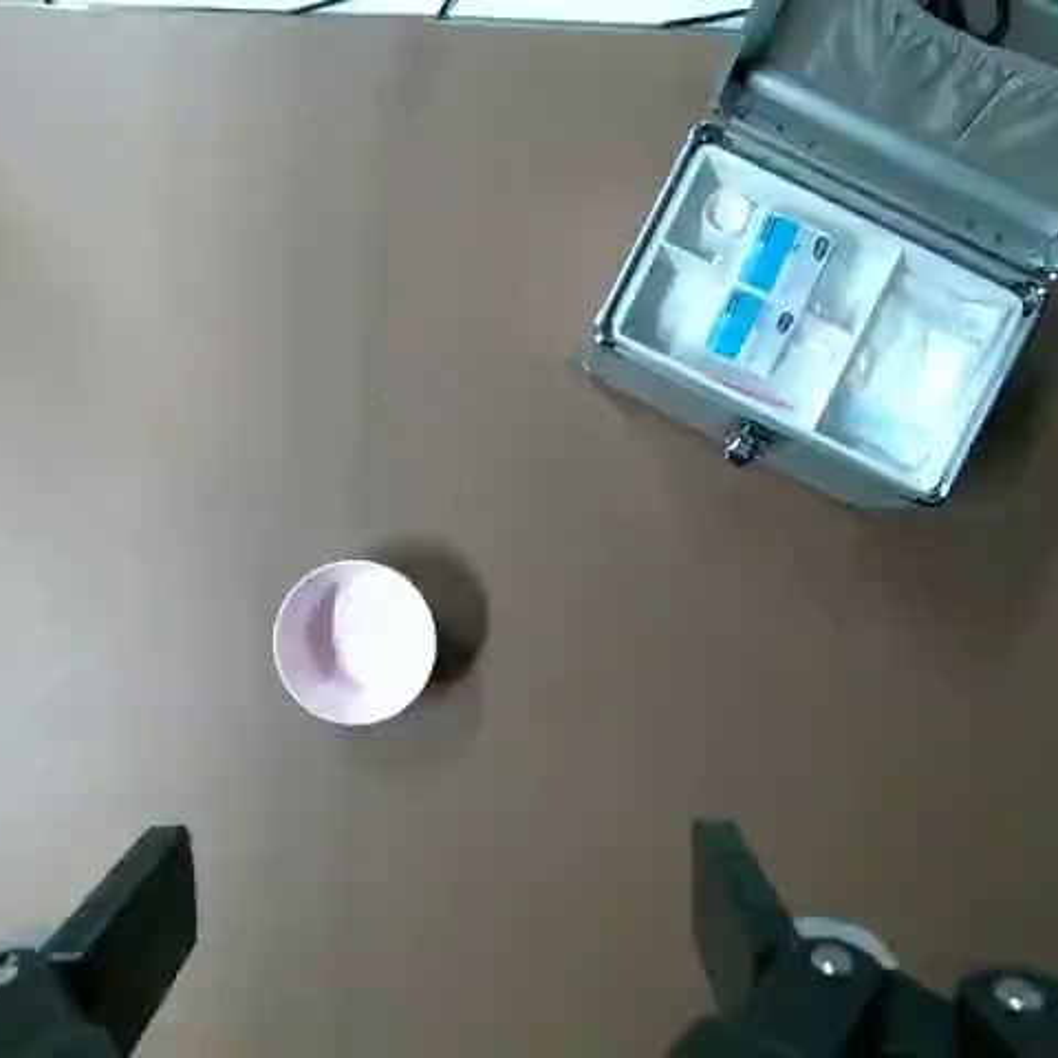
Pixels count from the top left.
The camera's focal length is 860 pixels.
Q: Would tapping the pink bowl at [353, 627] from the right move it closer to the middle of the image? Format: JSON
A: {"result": "no"}
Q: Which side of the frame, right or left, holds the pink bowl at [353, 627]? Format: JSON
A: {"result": "left"}
